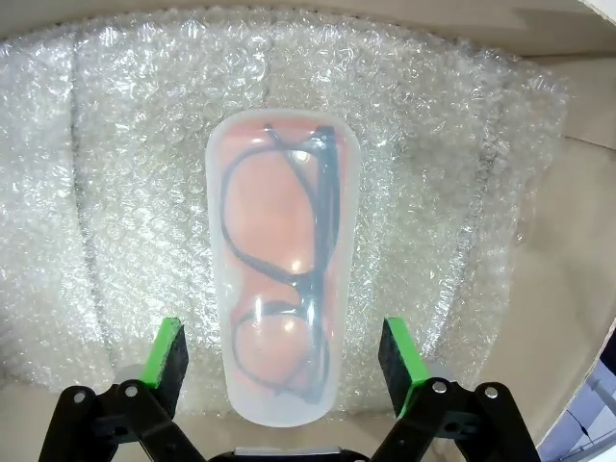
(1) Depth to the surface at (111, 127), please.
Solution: 0.139 metres
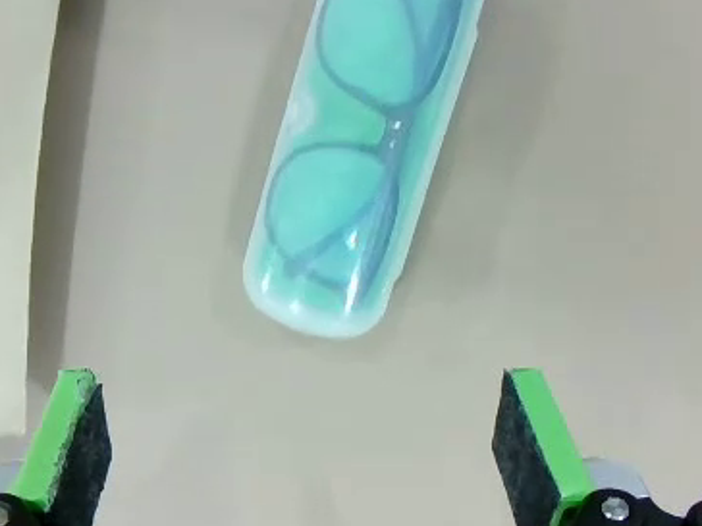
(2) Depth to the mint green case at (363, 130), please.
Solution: 0.256 metres
